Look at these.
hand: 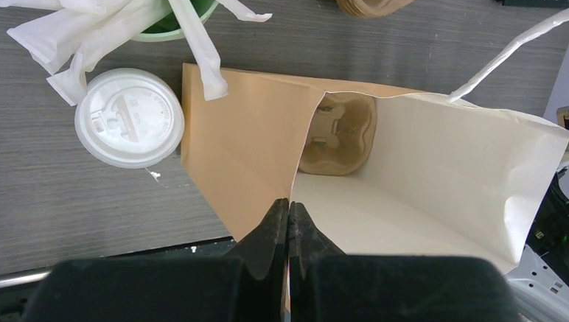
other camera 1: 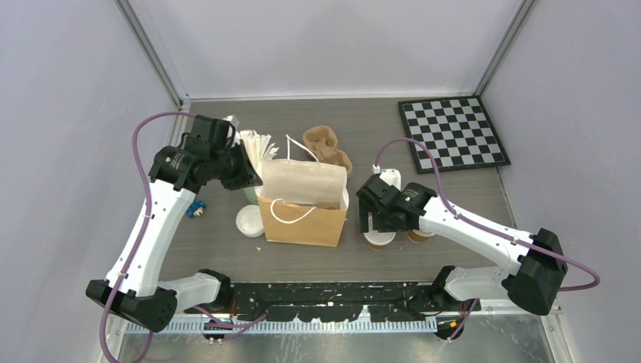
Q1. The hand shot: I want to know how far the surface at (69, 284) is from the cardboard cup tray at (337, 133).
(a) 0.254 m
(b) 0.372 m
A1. (b) 0.372 m

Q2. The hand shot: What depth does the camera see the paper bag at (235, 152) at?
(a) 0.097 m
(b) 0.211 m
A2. (b) 0.211 m

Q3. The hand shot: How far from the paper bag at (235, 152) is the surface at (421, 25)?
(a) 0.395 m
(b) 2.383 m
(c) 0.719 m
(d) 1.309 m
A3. (a) 0.395 m

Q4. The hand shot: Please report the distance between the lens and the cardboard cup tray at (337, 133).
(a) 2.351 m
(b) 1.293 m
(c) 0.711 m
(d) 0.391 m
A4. (d) 0.391 m

